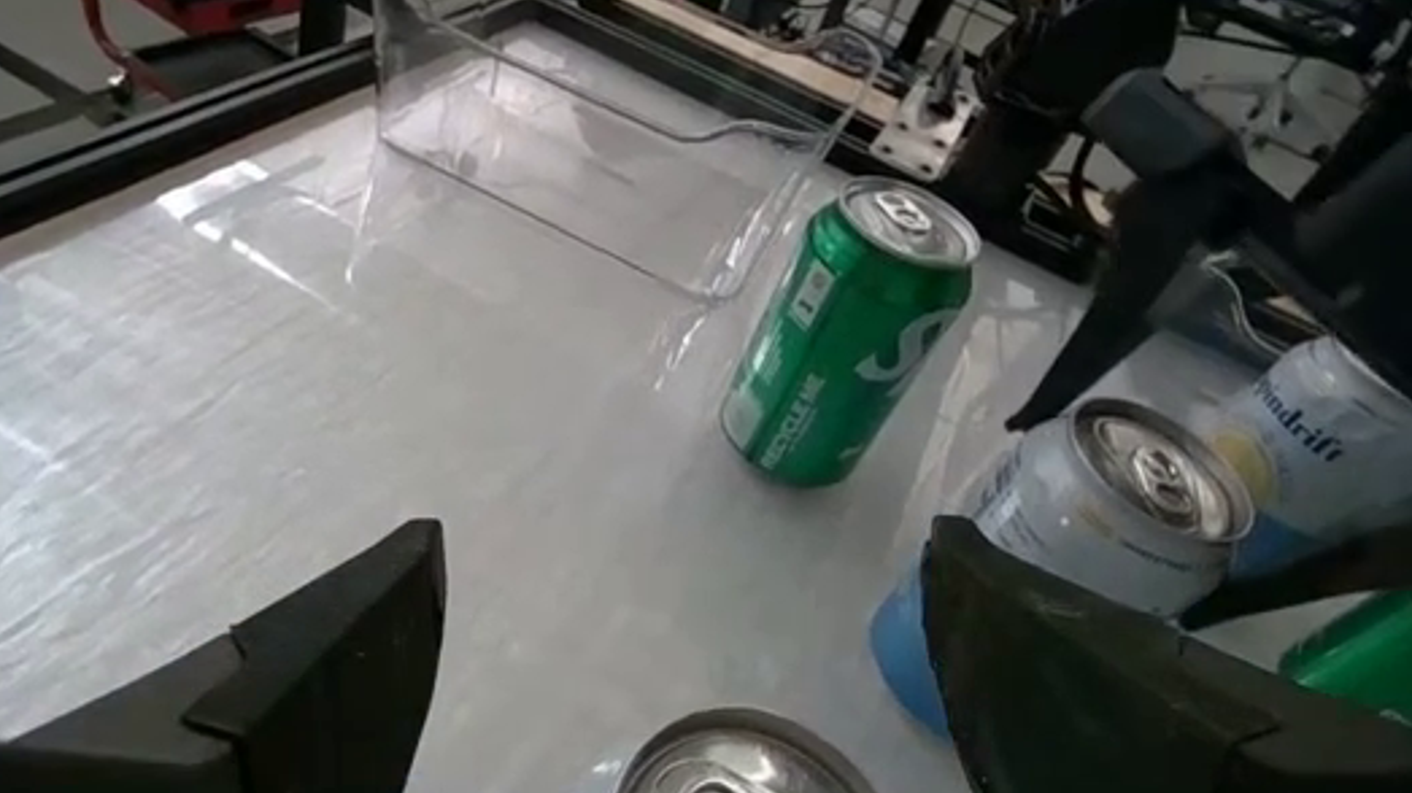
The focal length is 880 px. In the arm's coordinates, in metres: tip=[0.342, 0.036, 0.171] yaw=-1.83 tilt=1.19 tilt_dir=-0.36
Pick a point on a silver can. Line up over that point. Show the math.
Silver can: at (1108, 503)
Going straight down, the gripper lands at: (580, 787)
Error right in the picture ≈ 0.146 m
Error up in the picture ≈ 0.094 m
Picture right, in the arm's axes = (cos(yaw), sin(yaw)) = (cos(-1.83), sin(-1.83)) = (-0.256, -0.967)
Picture up, in the arm's axes = (-sin(yaw), cos(yaw)) = (0.967, -0.256)
Move = error right · picture right + error up · picture up = 0.146 · (-0.256, -0.967) + 0.094 · (0.967, -0.256) = (0.054, -0.165) m
Target = tip + move = (0.342, 0.036) + (0.054, -0.165) = (0.396, -0.129) m
Distance to move = √(0.054² + (-0.165)²) = 0.174 m
Lined up before the move (within 0.02 m)? 0.174 ≥ 0.02, so no
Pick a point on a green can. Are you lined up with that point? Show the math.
Green can: at (876, 287)
Going straight down, the gripper lands at: (580, 787)
Error right in the picture ≈ 0.103 m
Error up in the picture ≈ 0.195 m
Picture right, in the arm's axes = (cos(yaw), sin(yaw)) = (cos(-1.83), sin(-1.83)) = (-0.256, -0.967)
Picture up, in the arm's axes = (-sin(yaw), cos(yaw)) = (0.967, -0.256)
Move = error right · picture right + error up · picture up = 0.103 · (-0.256, -0.967) + 0.195 · (0.967, -0.256) = (0.162, -0.150) m
Target = tip + move = (0.342, 0.036) + (0.162, -0.150) = (0.504, -0.114) m
Distance to move = √(0.162² + (-0.150)²) = 0.221 m
Lined up (within 0.02 m)? 0.221 ≥ 0.02, so no
